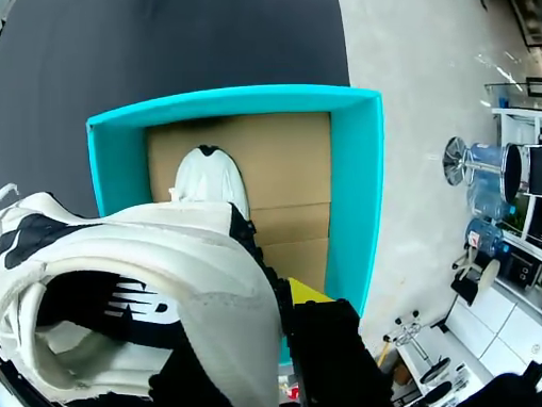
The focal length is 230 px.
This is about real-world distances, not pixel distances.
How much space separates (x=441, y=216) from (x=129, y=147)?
193.7cm

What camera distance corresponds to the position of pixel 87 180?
295mm

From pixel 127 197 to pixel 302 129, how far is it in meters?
0.26

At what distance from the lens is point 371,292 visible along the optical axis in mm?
1477

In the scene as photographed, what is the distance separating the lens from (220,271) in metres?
0.08

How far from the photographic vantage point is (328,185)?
13.60 inches

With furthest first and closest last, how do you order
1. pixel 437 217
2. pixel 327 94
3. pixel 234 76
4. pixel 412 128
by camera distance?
1. pixel 437 217
2. pixel 412 128
3. pixel 234 76
4. pixel 327 94

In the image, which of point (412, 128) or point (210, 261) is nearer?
point (210, 261)

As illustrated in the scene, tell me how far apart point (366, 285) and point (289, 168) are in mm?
198

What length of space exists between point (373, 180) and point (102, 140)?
289 millimetres

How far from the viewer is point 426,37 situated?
984 millimetres

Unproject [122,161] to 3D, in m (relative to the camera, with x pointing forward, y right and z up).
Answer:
(0.224, -0.178, 0.049)

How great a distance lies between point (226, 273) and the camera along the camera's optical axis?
3.01 inches

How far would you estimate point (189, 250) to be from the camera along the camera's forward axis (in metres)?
0.08

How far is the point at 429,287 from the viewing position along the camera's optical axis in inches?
63.94

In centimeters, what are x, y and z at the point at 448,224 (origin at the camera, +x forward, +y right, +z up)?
(144.6, 149.5, -18.7)

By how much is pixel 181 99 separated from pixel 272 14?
0.801 ft

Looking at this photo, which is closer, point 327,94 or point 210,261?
point 210,261

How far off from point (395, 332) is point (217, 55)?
249.6 cm

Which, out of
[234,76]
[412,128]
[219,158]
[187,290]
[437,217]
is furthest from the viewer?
[437,217]

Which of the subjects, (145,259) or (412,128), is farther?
(412,128)

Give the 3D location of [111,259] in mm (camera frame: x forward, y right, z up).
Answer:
(65, -58, -21)

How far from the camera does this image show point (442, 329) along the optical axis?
180.5 centimetres
